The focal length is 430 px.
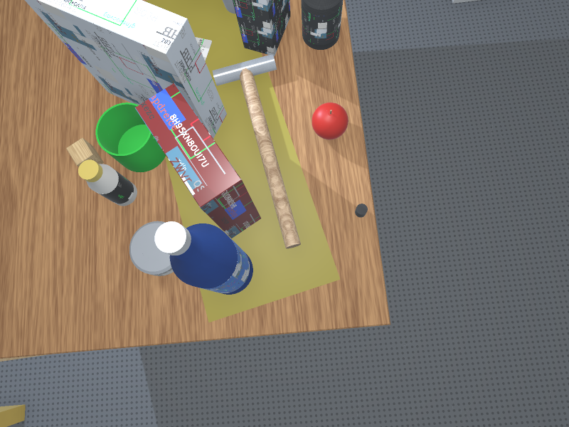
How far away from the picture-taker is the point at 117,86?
0.719 metres

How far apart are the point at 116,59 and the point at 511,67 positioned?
5.271ft

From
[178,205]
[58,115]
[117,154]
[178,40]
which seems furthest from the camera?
[58,115]

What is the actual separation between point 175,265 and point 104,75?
1.275 feet

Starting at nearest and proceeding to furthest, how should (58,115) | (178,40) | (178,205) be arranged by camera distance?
(178,40)
(178,205)
(58,115)

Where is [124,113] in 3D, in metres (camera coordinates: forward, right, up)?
(0.712, -0.265, 0.166)

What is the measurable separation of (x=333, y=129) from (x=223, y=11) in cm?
33.5

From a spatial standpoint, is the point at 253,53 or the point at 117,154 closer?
the point at 117,154

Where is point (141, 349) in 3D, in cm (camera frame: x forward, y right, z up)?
(151.9, -50.8, -48.2)

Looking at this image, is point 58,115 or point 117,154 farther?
point 58,115

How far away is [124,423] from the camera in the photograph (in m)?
1.465

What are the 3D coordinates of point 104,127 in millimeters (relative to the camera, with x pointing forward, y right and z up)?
(697, -293, 139)

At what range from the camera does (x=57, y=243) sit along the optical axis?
72.1 centimetres

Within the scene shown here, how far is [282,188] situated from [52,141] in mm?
426

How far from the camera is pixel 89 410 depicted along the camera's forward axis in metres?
1.481

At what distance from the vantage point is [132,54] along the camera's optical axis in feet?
1.816

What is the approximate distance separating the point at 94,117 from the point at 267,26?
1.142 feet

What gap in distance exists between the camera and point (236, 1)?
66.7cm

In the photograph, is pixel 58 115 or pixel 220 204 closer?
pixel 220 204

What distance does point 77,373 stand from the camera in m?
1.513

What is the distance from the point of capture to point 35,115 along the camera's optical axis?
2.558 ft

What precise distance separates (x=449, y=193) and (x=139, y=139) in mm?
1201

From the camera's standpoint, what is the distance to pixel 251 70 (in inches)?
29.53
